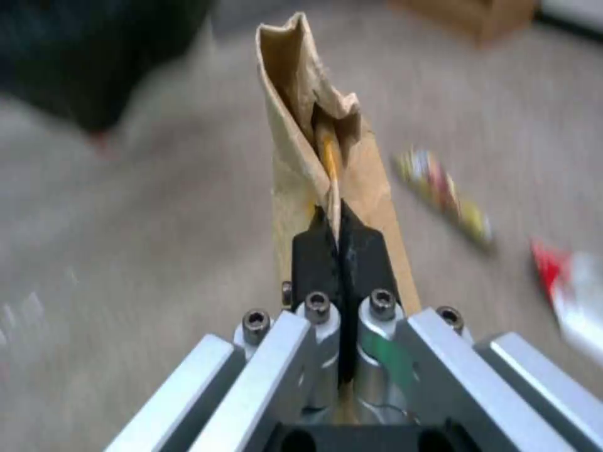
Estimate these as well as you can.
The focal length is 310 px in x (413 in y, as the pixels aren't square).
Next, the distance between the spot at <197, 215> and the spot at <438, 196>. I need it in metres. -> 0.395 m.
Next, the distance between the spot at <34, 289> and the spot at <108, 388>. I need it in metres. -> 0.169 m.
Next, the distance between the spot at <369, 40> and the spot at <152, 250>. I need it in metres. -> 0.774 m.
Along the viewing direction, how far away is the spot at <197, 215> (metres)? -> 0.482 m.
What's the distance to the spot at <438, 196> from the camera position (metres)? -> 0.512 m.
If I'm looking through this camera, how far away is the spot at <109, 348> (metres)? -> 0.354 m.
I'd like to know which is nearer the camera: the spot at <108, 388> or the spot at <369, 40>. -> The spot at <108, 388>.
